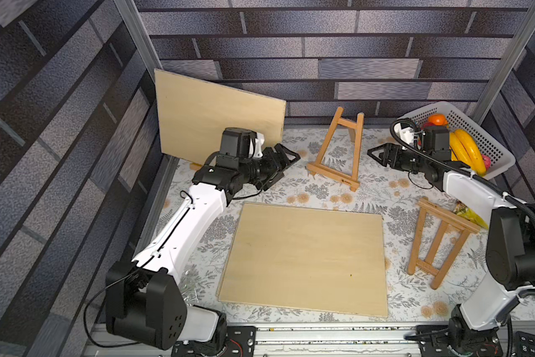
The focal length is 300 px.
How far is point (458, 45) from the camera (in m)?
1.009
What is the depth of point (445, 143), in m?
0.734
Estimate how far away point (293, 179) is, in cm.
107.0
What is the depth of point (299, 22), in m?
0.946
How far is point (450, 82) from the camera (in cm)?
112.2
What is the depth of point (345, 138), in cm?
120.0
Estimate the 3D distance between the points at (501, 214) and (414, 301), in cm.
44.3
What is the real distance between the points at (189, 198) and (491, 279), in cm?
54.7
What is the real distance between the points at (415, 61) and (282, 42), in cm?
46.1
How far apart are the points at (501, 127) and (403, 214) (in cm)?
49.7
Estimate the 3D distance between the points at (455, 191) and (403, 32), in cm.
56.9
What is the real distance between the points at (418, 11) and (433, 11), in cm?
4.3
